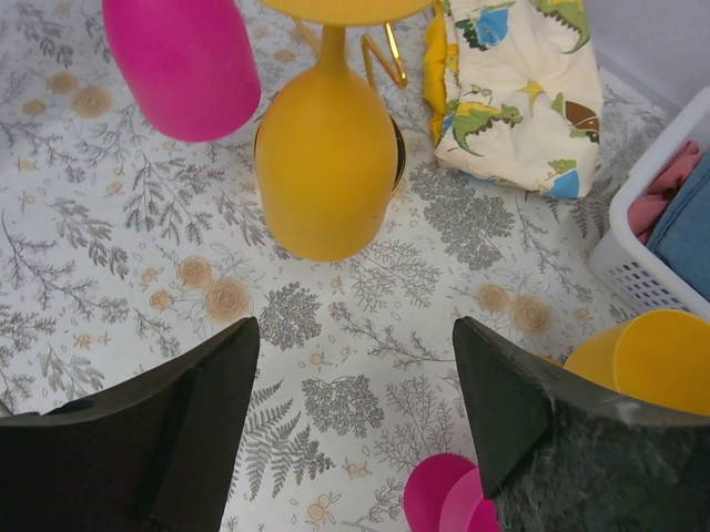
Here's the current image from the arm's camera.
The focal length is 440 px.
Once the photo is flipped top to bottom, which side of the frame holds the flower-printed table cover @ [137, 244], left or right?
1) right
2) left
2)
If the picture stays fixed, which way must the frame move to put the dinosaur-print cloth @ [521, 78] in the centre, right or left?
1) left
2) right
2)
